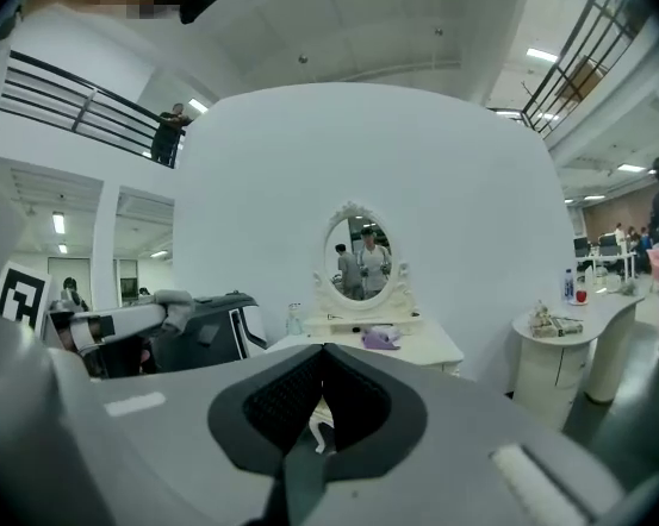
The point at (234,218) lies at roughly 1471mm from the camera.
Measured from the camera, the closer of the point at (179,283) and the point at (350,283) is the point at (350,283).
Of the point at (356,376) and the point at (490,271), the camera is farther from the point at (490,271).
